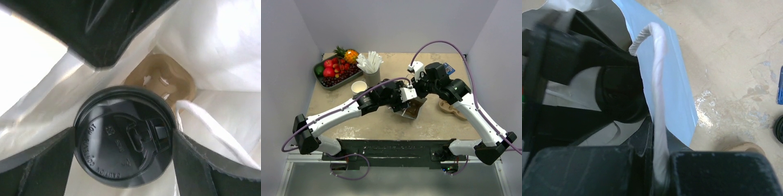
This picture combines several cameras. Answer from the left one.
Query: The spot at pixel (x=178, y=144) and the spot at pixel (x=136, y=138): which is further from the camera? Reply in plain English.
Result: Comparing the spot at pixel (x=178, y=144) with the spot at pixel (x=136, y=138), the object at greater depth is the spot at pixel (x=136, y=138).
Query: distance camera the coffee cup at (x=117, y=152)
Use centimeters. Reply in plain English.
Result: The distance between the lens and the coffee cup at (x=117, y=152) is 15.1 cm.
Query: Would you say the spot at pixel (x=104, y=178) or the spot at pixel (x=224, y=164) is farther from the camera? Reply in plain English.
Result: Between the spot at pixel (x=104, y=178) and the spot at pixel (x=224, y=164), the more distant from the lens is the spot at pixel (x=104, y=178).
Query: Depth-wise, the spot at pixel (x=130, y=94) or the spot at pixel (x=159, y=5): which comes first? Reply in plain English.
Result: Depth-wise, of the spot at pixel (x=130, y=94) and the spot at pixel (x=159, y=5), the nearer is the spot at pixel (x=159, y=5).
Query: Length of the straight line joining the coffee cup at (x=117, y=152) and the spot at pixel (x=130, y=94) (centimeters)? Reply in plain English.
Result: The coffee cup at (x=117, y=152) and the spot at pixel (x=130, y=94) sit about 4.9 cm from each other.
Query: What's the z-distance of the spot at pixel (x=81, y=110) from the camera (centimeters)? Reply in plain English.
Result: The camera is separated from the spot at pixel (x=81, y=110) by 14.6 cm.
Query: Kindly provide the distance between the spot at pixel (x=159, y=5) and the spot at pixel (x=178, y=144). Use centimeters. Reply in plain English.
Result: The vector from the spot at pixel (x=159, y=5) to the spot at pixel (x=178, y=144) has a length of 8.5 cm.
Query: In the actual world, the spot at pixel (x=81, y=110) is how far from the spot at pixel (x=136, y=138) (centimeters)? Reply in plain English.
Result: The spot at pixel (x=81, y=110) and the spot at pixel (x=136, y=138) are 4.9 cm apart.
